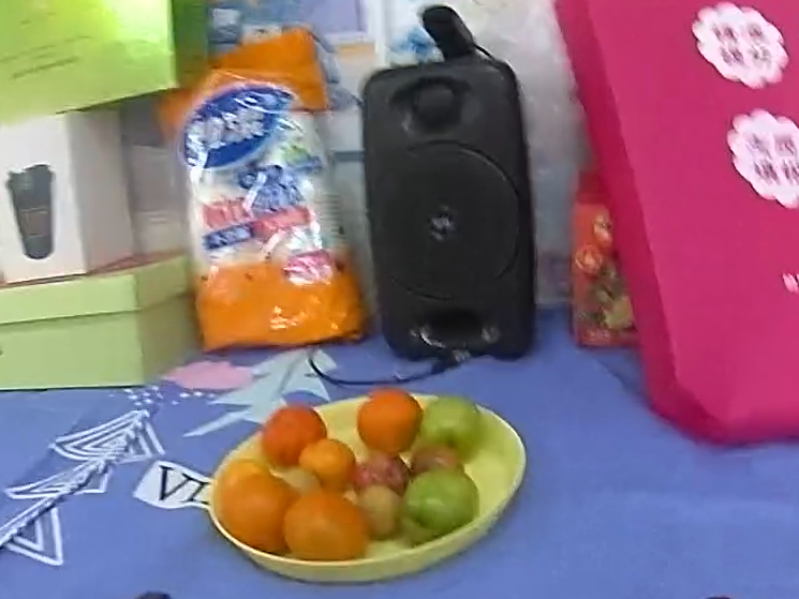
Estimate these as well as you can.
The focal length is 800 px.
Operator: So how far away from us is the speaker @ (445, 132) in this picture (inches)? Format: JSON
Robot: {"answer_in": 21.9}
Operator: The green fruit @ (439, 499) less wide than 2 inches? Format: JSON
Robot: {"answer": true}
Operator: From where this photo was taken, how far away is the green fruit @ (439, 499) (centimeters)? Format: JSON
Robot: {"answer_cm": 39.2}
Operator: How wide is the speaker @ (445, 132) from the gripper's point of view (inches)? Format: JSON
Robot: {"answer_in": 4.8}
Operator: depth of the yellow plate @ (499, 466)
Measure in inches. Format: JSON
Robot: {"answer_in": 17.9}
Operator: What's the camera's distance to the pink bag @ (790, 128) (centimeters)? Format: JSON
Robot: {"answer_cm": 48.8}
